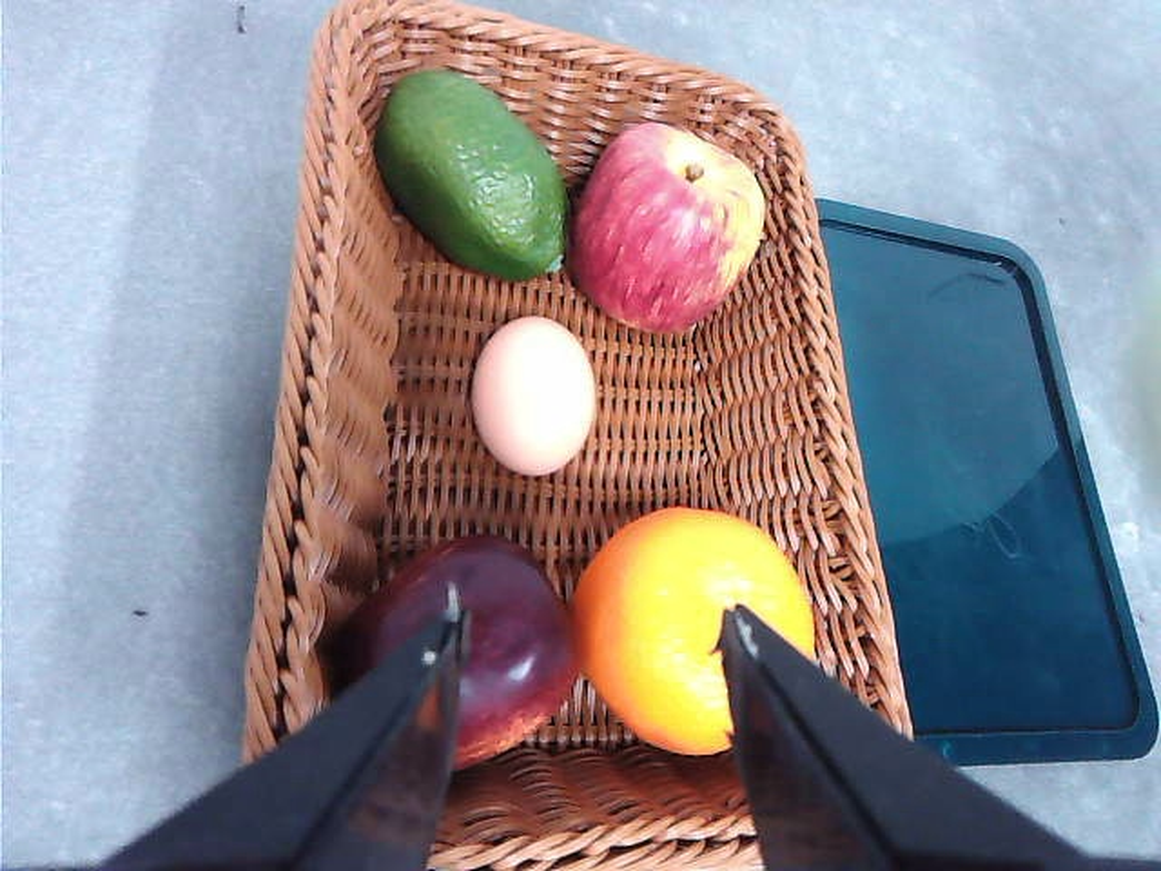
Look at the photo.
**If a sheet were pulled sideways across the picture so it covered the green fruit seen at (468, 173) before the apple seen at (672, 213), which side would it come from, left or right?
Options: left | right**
left

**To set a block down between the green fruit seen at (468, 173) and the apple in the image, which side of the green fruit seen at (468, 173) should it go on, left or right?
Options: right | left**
right

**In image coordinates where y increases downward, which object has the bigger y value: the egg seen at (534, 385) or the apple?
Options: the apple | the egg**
the egg

